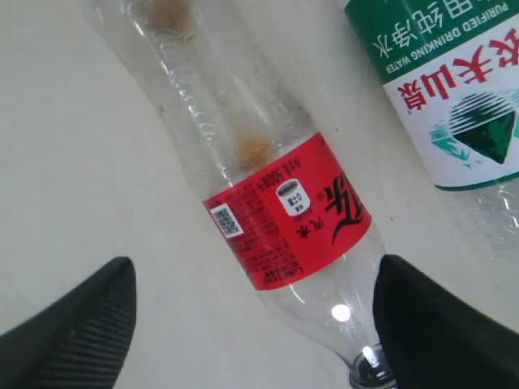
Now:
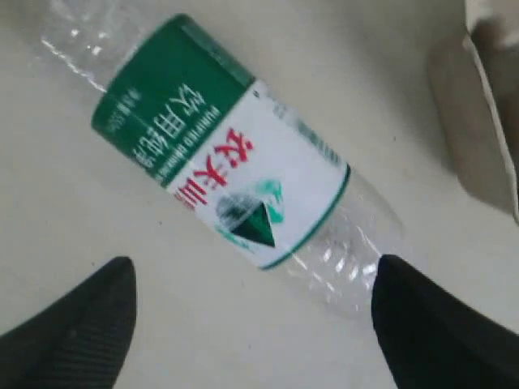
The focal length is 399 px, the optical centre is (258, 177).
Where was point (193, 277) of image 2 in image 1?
hidden
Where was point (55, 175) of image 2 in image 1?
[266, 49]
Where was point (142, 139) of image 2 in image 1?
[416, 13]
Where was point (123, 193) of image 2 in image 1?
[318, 88]
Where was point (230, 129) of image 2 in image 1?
[512, 29]
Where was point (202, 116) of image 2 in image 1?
[491, 6]
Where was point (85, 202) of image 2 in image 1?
[281, 84]
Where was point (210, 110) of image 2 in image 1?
[500, 4]
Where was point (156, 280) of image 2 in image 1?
hidden
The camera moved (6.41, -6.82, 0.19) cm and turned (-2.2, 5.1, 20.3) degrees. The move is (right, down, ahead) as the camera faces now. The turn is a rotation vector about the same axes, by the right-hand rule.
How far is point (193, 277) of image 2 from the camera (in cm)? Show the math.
Match in image 1: hidden, so can't triangulate
Depth ~ 21.9 cm
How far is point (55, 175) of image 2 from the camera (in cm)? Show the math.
Match in image 1: (266, 49)
Lens distortion: small
Corrected for the turn = (266, 49) rotated by (2.2, -5.1, -20.3) degrees = (182, 43)
Parallax in y = 43 - 175 = -132 px
Pixels from centre = 43 - 177 = -134 px
Depth = (focal length * move down - pixels from centre * move ahead) / parallax = (399 * (-6.82) - (-134) * 0.19) / (-132) = (-2721.18 - (-25.46)) / (-132) = -2695.72 / (-132) = 20.4 cm
